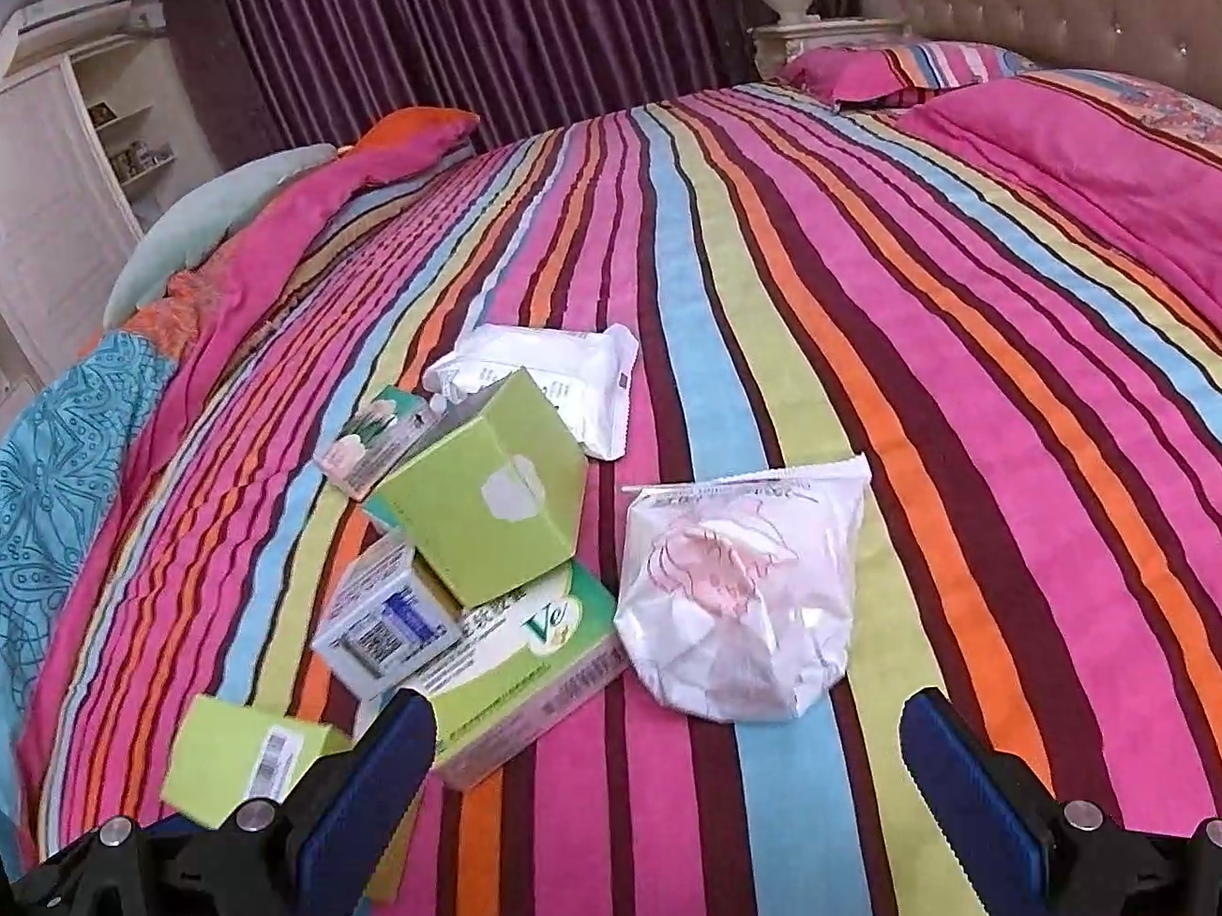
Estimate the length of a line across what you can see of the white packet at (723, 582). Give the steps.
True span ≈ 7.2 cm
Endpoints: (621, 574), (854, 594)
Span in the image = √((854 − 621)² + (594 − 574)²) = 234 px
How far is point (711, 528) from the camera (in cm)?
16.0
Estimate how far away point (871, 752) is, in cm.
15.8
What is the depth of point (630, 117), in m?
0.997
